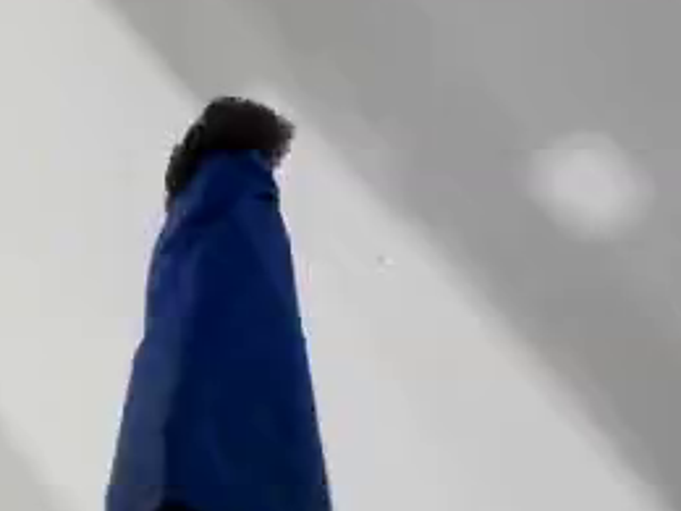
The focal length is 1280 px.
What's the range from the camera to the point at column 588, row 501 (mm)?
Estimated at 205 millimetres.

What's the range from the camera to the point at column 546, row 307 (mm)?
Estimated at 190 millimetres.

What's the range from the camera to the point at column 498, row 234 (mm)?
Estimated at 188 millimetres.

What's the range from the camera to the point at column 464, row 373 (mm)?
Estimated at 201 millimetres.

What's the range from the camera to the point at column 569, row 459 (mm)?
Estimated at 202 millimetres.

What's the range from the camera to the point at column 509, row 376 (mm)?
Estimated at 198 millimetres.

